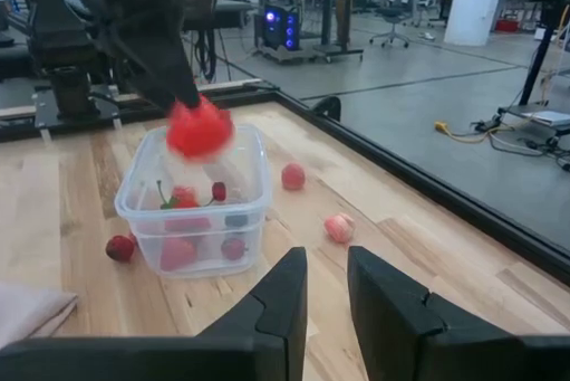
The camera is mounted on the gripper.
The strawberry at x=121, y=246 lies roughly 11.3 inches from the fingertips.
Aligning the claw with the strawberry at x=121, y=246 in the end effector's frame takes 6.7 inches to the left and 4.2 inches down.
